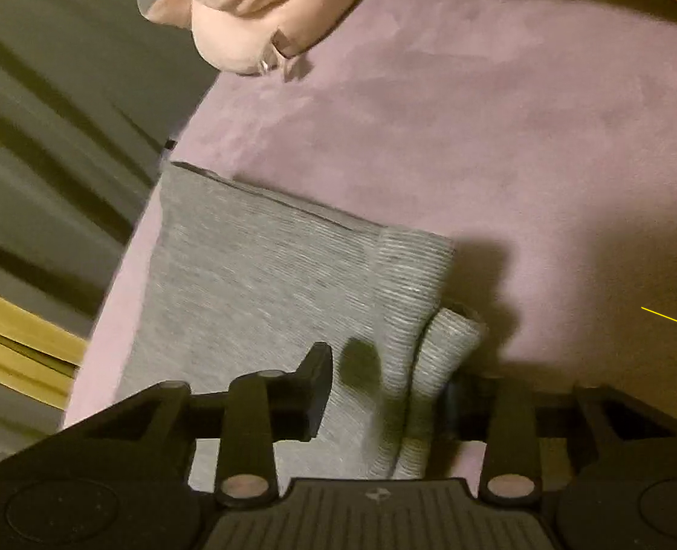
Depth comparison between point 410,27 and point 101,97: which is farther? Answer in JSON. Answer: {"estimate": "point 101,97"}
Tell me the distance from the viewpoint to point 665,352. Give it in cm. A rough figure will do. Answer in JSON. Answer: {"estimate_cm": 10}
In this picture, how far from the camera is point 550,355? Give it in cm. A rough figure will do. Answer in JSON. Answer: {"estimate_cm": 13}
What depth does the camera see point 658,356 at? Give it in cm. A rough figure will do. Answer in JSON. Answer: {"estimate_cm": 11}
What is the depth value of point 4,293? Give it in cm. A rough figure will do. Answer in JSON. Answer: {"estimate_cm": 91}
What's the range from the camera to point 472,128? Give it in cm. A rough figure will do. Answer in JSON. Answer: {"estimate_cm": 19}
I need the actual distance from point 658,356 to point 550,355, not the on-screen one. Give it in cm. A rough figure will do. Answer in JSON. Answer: {"estimate_cm": 4}
